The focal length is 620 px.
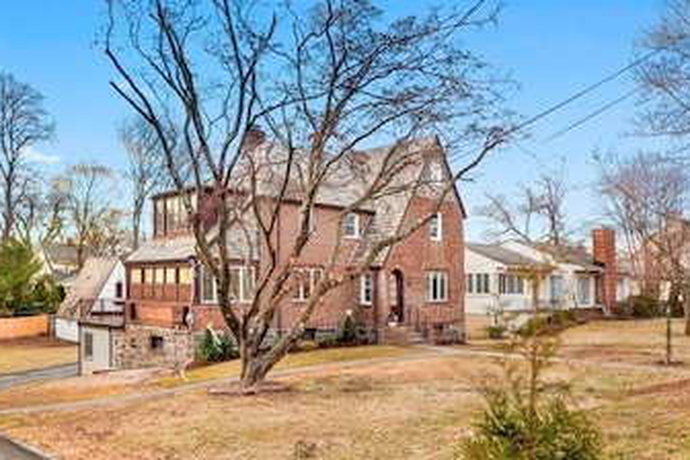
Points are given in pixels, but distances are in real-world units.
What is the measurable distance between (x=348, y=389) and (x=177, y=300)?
12.3 meters

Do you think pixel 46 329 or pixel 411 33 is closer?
pixel 411 33

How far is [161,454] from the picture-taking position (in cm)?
989

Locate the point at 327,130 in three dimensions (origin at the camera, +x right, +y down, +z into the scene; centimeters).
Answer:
(-56, -262, 1670)

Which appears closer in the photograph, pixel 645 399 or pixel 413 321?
pixel 645 399

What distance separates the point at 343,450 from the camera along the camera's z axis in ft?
32.6

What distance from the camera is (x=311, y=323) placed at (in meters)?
27.5

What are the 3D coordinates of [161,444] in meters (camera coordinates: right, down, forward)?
(-3.29, 3.83, 10.66)

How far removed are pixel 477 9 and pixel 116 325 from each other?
2175 cm

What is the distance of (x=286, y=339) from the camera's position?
16.6 meters

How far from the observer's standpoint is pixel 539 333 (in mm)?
4607

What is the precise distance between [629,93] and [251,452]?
1220 cm

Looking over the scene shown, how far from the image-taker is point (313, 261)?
2808 cm

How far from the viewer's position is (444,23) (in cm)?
1592

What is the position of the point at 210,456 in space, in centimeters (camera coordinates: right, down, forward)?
(-217, 362, 965)

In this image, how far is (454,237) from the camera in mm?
32986

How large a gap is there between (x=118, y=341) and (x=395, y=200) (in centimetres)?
1506

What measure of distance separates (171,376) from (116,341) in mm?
9158

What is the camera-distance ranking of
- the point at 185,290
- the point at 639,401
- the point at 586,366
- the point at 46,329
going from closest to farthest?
1. the point at 639,401
2. the point at 586,366
3. the point at 185,290
4. the point at 46,329

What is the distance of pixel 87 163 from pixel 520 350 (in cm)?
4825

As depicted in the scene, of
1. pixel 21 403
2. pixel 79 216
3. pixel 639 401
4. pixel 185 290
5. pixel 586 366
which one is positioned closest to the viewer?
pixel 639 401

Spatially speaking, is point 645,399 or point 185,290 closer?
point 645,399

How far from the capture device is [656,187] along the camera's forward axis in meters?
34.6
